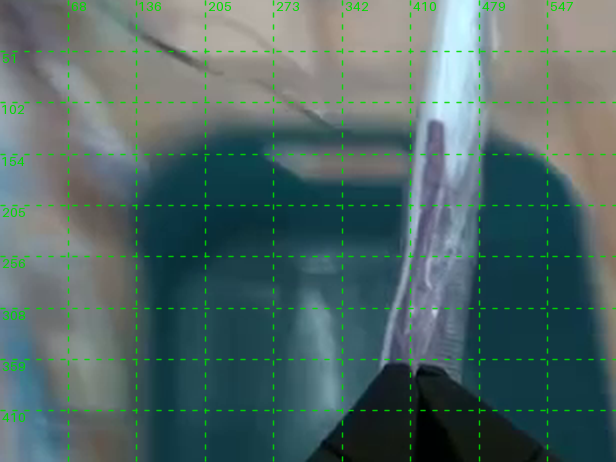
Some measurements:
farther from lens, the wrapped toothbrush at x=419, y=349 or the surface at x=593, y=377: surface at x=593, y=377
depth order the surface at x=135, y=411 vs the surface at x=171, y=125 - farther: surface at x=171, y=125
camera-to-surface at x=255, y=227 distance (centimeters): 24.3
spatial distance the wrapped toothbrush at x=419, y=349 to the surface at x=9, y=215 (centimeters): 18.9
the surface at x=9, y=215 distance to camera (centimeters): 24.5
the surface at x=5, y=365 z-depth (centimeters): 22.8
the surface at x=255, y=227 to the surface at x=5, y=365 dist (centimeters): 9.9
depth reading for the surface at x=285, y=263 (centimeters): 25.5
